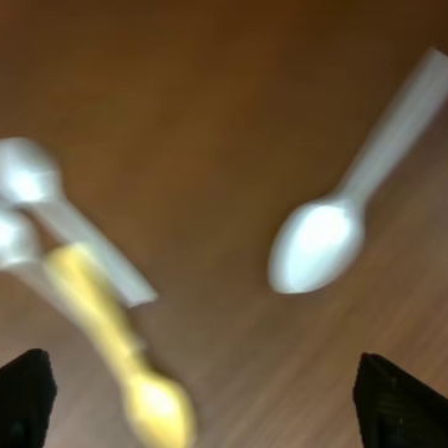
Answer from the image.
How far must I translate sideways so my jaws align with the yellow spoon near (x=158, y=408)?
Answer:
3.1cm to the left
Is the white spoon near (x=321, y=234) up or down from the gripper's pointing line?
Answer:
down
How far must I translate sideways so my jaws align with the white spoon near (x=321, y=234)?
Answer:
7.4cm to the right
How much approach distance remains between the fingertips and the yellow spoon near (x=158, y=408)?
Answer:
approx. 12.3cm
